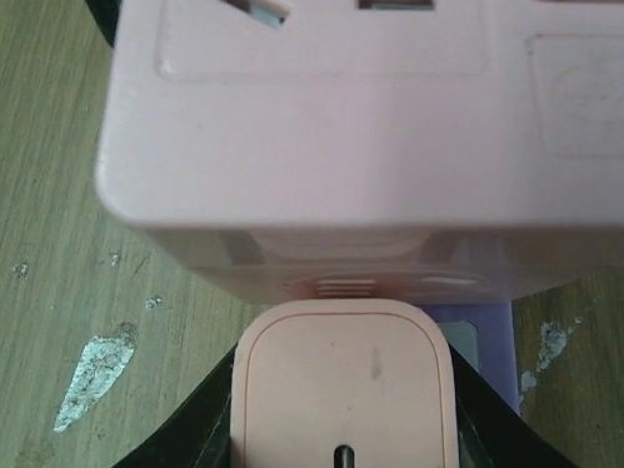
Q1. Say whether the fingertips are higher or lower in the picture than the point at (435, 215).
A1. Lower

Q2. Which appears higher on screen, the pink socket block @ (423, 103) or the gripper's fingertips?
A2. The pink socket block @ (423, 103)

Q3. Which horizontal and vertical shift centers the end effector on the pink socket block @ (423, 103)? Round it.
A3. Right: 1 cm / up: 6 cm

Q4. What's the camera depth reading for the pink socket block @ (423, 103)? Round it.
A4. ~4 cm

